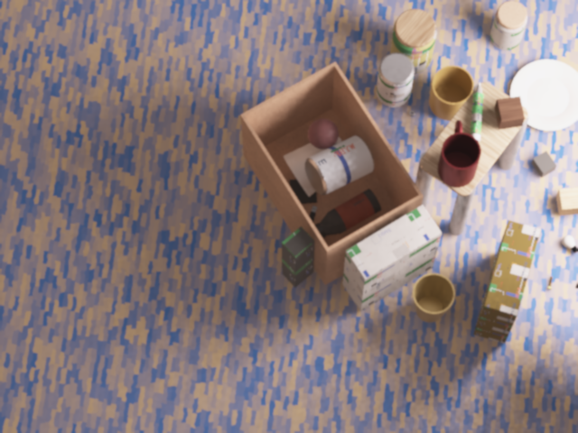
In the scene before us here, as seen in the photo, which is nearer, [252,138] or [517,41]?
[252,138]

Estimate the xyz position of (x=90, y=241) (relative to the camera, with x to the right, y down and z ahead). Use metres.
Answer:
(-0.373, 0.047, 3.576)

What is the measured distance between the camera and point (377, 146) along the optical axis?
136.76 inches

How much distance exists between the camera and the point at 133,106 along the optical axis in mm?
3658

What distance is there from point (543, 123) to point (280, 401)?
0.738m

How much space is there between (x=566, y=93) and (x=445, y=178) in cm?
46.1

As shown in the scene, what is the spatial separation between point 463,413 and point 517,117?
558 millimetres

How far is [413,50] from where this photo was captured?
3.563m

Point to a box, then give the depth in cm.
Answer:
[507,281], 333.9 cm

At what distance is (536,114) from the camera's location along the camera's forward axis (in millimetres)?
3647

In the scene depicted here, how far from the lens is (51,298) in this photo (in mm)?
3542

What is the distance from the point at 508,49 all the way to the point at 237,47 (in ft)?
1.719

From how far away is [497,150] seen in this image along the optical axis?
3.367 meters

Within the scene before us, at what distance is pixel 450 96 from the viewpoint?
3.660 meters

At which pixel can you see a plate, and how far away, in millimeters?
(548, 94), 3661 millimeters

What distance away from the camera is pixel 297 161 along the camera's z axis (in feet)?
11.547

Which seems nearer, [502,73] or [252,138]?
[252,138]

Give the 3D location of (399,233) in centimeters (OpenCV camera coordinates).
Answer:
(19.5, 2.9, 334.8)
